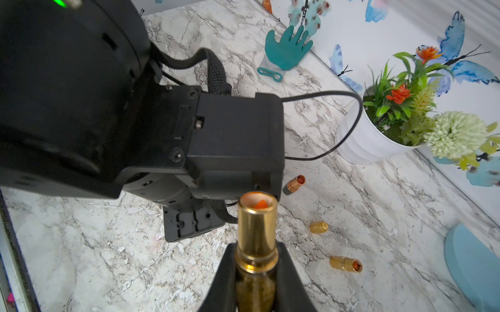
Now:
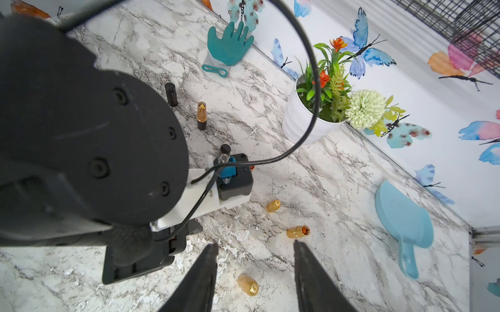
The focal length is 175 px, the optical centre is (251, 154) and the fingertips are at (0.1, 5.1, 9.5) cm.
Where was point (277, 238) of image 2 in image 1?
[319, 264]
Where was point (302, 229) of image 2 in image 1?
[353, 264]
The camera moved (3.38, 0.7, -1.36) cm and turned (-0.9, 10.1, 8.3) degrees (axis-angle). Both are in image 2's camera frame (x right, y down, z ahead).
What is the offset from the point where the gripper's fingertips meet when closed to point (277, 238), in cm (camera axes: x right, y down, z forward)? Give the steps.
Same point in image 1: (319, 264)
Lens distortion: small, but non-square pixels can throw off triangulation
Depth ≈ 32.7 cm
Right of the camera ≈ 5.0 cm
Down from the camera ≈ 14.6 cm
From the fingertips = (right, down, depth) − fingertips = (5.0, 14.6, 32.7) − (0.1, 5.1, 9.5) = (4.9, 9.5, 23.2) cm
Between the fingers? no
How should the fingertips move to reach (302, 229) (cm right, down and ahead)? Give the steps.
Same point in image 1: (353, 264)
Lens distortion: small
Without the rotation = (353, 264) rotated by (0.9, -10.1, -8.3) degrees = (327, 239)
Parallax in x = 327 − 302 = 25 px
Pixels from centre = 327 − 251 = 76 px
Depth = (focal length × move right − pixels from centre × move ahead) ÷ parallax = (175 × 3.38 − 76 × (-1.36)) ÷ 25 = (591.5 − (-103.36)) ÷ 25 = 694.86 ÷ 25 = 27.8 cm
Right of the camera ≈ 8.2 cm
Down from the camera ≈ 11.1 cm
From the fingertips = (right, down, depth) − fingertips = (8.2, 11.1, 27.8) − (0.1, 5.1, 9.5) = (8.1, 6.0, 18.3) cm
Between the fingers? no
